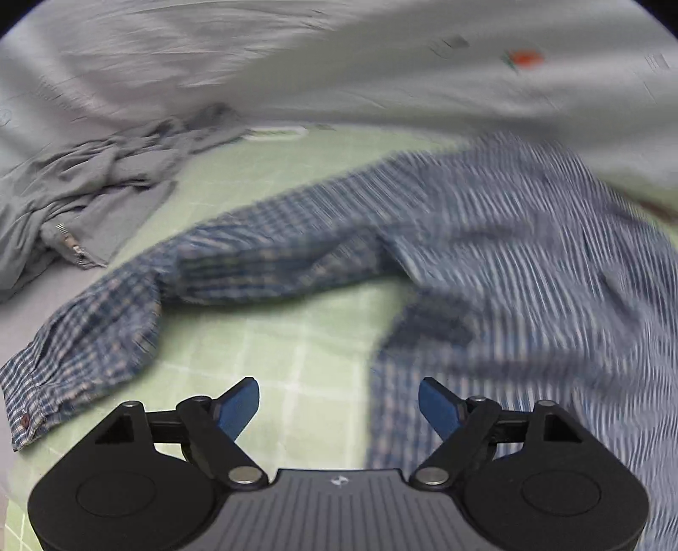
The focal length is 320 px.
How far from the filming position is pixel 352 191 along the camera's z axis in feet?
1.05

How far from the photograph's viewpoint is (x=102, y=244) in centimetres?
26.1

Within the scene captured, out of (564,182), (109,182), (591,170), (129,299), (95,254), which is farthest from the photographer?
(591,170)

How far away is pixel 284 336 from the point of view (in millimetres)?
212

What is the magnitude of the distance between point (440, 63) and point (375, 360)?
0.43 metres

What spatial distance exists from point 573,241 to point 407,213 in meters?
0.19

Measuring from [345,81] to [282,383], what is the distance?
428 mm

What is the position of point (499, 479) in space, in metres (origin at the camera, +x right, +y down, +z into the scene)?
(0.034, 0.036, 0.054)

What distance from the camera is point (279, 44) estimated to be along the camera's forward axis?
32.5 cm

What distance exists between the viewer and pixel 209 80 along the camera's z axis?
361mm

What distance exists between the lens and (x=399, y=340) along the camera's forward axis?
8.08 inches

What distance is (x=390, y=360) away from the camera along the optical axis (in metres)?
0.20

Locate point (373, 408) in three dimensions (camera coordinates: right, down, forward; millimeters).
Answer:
(20, 58, 183)

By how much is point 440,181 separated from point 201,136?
0.36 metres

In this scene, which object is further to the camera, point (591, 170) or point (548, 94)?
point (591, 170)

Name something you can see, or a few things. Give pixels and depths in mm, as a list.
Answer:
- zip (71, 243): 241 mm

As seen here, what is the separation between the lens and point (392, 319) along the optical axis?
222 millimetres

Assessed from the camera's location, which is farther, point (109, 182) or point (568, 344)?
point (109, 182)
